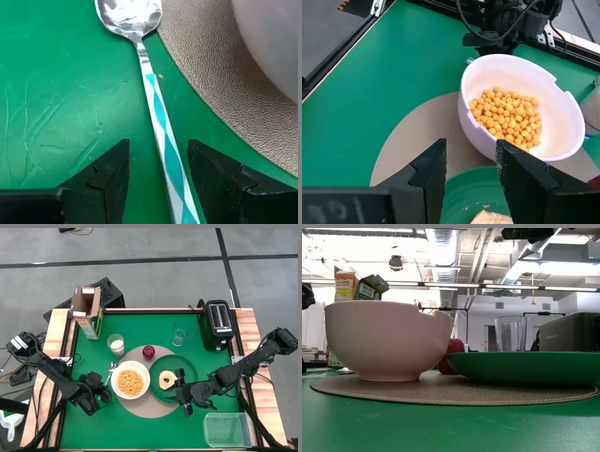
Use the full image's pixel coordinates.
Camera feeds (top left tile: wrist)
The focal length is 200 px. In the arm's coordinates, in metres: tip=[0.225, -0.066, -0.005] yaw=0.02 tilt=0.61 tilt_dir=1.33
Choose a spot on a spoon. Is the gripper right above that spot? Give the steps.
Spoon: at (153, 99)
Going straight down, the gripper lands at: (157, 149)
Error right in the image ≈ -0.001 m
Error up in the image ≈ 0.029 m
Image right, in the arm's axes = (cos(yaw), sin(yaw)) = (cos(0.02), sin(0.02)) = (1.000, 0.020)
Image up, in the arm's axes = (-sin(yaw), cos(yaw)) = (-0.020, 1.000)
Move = error right × image right + error up × image up = -0.001 × (1.000, 0.020) + 0.029 × (-0.020, 1.000) = (-0.002, 0.029) m
Goal = tip + move = (0.225, -0.066) + (-0.002, 0.029) = (0.223, -0.037) m
Distance to move = √((-0.002)² + 0.029²) = 0.029 m
Lined up (within 0.02 m)? 0.029 ≥ 0.02, so no
